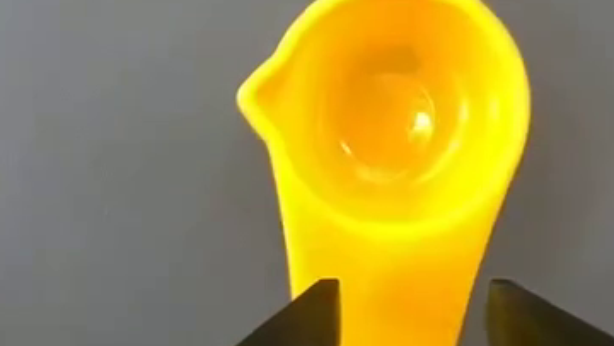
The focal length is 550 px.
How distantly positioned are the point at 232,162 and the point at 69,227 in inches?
1.88

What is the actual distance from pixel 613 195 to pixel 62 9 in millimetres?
164

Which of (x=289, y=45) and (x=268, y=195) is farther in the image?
(x=268, y=195)

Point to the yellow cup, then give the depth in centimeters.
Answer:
(394, 118), 14.0 centimeters

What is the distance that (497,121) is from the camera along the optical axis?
12.8cm

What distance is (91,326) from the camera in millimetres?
158

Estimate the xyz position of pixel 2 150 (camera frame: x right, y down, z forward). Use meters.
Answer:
(-0.081, -0.006, 0.157)

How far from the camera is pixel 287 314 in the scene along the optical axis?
86 millimetres

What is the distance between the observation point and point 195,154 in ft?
0.514

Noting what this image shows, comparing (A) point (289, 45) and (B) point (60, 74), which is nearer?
(A) point (289, 45)

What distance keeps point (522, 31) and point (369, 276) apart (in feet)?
0.279

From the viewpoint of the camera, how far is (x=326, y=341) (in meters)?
0.083

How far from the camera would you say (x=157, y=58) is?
0.511 feet

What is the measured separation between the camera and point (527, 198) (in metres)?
0.158

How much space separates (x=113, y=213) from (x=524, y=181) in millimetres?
117

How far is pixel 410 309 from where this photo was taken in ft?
0.432

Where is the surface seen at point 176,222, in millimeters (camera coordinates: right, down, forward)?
(-36, 14, 157)

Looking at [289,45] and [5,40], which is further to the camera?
[5,40]
